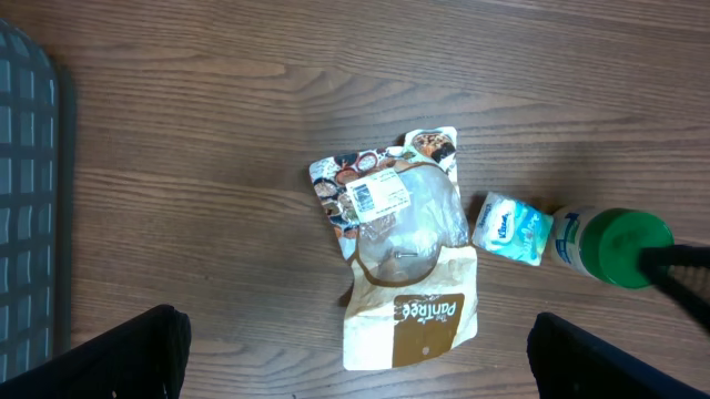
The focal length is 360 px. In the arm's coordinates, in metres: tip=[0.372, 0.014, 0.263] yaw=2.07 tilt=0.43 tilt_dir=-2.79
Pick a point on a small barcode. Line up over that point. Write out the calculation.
Small barcode: at (366, 205)
Going straight down, the gripper lands at: (338, 228)
Error right in the picture ≈ 0.024 m
Error up in the picture ≈ 0.021 m
Picture right, in the arm's axes = (cos(yaw), sin(yaw)) = (cos(2.07), sin(2.07)) = (-0.479, 0.878)
Picture up, in the arm's axes = (-sin(yaw), cos(yaw)) = (-0.878, -0.479)
Move = error right × picture right + error up × picture up = 0.024 × (-0.479, 0.878) + 0.021 × (-0.878, -0.479) = (-0.030, 0.011) m
New position = tip + move = (0.372, 0.014) + (-0.030, 0.011) = (0.342, 0.025) m
Length of the move = √((-0.030)² + 0.011²) = 0.032 m
Lined up to begin with (within 0.02 m)? 0.032 ≥ 0.02, so no
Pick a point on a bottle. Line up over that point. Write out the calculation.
Bottle: at (600, 237)
Going straight down, the gripper lands at: (338, 228)
Error right in the picture ≈ 0.214 m
Error up in the picture ≈ -0.003 m
Picture right, in the arm's axes = (cos(yaw), sin(yaw)) = (cos(2.07), sin(2.07)) = (-0.479, 0.878)
Picture up, in the arm's axes = (-sin(yaw), cos(yaw)) = (-0.878, -0.479)
Move = error right × picture right + error up × picture up = 0.214 × (-0.479, 0.878) + (-0.003) × (-0.878, -0.479) = (-0.100, 0.189) m
New position = tip + move = (0.372, 0.014) + (-0.100, 0.189) = (0.272, 0.203) m
Length of the move = √((-0.100)² + 0.189²) = 0.214 m
Lined up to begin with (within 0.02 m)? 0.214 ≥ 0.02, so no
